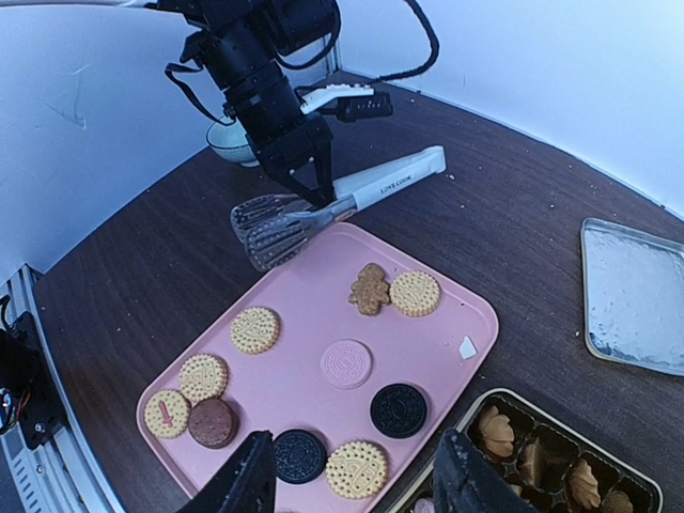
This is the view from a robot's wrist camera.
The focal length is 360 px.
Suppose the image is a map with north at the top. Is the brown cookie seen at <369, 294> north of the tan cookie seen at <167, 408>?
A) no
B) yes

B

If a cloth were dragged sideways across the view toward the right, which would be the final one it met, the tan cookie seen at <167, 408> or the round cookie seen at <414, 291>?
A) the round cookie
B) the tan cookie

A

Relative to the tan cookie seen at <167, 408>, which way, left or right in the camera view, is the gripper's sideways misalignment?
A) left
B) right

B

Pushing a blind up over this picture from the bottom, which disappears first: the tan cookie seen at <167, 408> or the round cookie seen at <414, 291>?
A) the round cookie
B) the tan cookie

B

